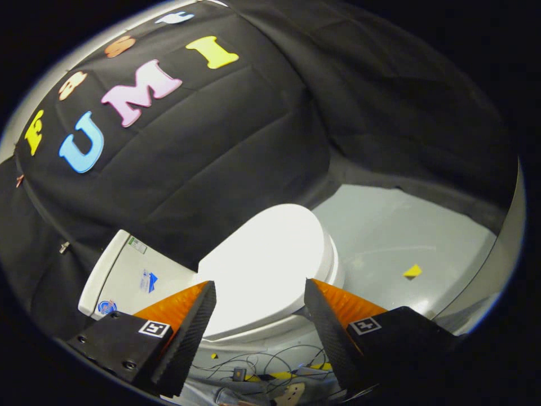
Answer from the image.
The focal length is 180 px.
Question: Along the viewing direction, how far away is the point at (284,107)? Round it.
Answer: 0.81 m.

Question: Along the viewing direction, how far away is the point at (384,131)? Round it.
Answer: 0.65 m.

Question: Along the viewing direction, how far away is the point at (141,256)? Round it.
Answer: 0.42 m.

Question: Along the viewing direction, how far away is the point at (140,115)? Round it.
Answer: 0.60 m.

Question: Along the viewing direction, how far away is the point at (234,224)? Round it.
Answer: 0.99 m.

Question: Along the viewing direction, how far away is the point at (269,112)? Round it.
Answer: 0.80 m.

